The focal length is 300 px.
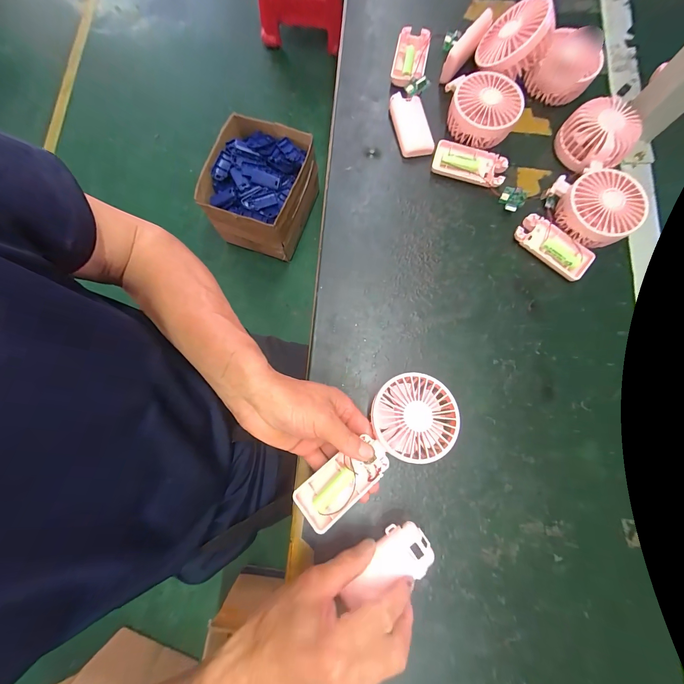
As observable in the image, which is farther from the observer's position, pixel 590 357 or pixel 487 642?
pixel 590 357

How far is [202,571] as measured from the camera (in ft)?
1.287

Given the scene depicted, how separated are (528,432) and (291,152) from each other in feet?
3.384

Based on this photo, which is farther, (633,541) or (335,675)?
(633,541)

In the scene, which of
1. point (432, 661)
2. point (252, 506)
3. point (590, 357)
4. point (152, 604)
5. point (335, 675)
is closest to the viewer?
point (335, 675)

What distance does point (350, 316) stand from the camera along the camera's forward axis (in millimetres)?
364

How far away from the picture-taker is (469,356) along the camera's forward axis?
357 mm

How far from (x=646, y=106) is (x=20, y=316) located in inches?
26.85

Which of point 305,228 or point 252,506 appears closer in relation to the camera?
point 252,506

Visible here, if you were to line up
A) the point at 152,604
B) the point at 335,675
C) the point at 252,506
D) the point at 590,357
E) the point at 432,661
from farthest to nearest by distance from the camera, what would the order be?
the point at 152,604, the point at 252,506, the point at 590,357, the point at 432,661, the point at 335,675

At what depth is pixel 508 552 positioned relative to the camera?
31.4 centimetres

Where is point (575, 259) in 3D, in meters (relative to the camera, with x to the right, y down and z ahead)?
(0.291, -0.103, 0.372)

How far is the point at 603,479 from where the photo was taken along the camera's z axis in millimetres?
329

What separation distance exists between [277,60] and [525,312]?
1649 millimetres

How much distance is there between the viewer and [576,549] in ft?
1.034

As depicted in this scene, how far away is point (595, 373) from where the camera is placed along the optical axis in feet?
1.164

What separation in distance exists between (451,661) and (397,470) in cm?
18.2

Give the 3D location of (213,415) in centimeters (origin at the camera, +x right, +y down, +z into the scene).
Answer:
(-14.9, 8.6, 34.8)

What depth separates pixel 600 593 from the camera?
12.07 inches

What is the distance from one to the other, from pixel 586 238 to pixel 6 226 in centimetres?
54.9

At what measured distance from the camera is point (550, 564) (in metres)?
0.312

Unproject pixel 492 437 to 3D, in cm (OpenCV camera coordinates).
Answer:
(17.0, 10.9, 33.8)

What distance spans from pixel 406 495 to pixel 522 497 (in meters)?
0.127
